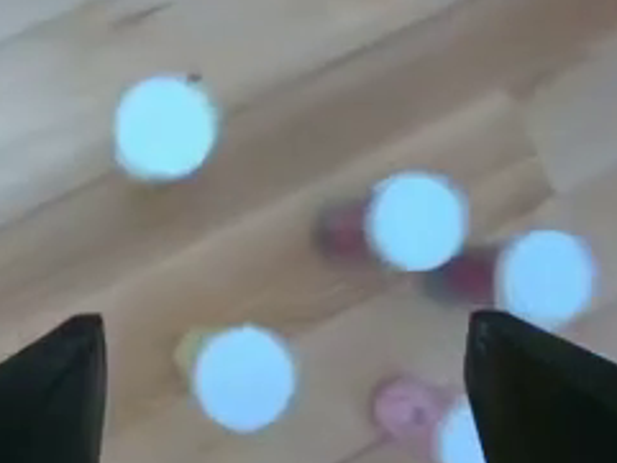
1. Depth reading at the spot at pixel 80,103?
Around 0.268 m.
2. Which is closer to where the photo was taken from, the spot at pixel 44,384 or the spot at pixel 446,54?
I'd say the spot at pixel 44,384.
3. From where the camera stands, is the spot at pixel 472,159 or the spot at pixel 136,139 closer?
That would be the spot at pixel 136,139.
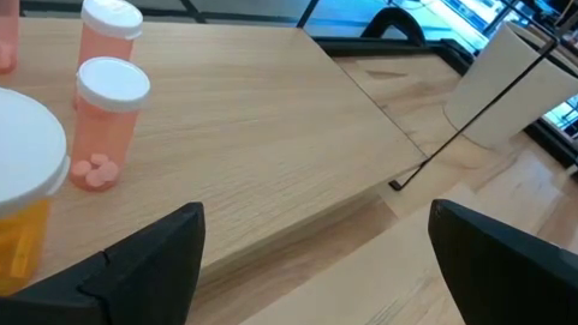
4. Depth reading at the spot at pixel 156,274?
Around 0.076 m.
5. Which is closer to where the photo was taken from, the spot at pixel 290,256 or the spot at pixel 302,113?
I'd say the spot at pixel 290,256.
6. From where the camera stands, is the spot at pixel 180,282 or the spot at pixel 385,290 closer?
That would be the spot at pixel 180,282.
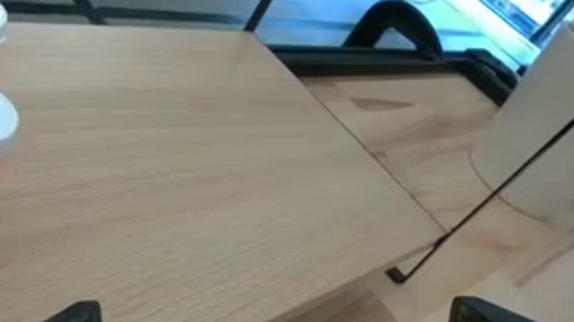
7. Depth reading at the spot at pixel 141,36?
Around 0.361 m.
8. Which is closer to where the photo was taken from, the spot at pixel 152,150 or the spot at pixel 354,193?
I'd say the spot at pixel 152,150.
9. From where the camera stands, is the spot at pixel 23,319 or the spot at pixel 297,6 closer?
That would be the spot at pixel 23,319.
